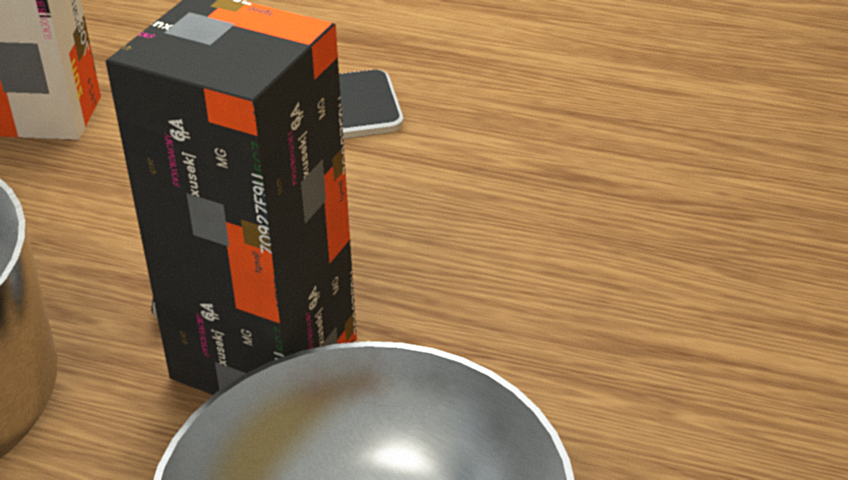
Of the box at pixel column 238, row 184 and point column 698, row 374, the one with the larger depth is point column 698, row 374.
Point column 559, row 385 sits 68.2 centimeters from the camera.
The z-distance from the camera to point column 339, row 222 is 64.6 centimeters.
Point column 226, row 45 appears at a camera distance of 56.9 centimeters.
The camera is separated from point column 174, row 243 by 61.7 centimeters.
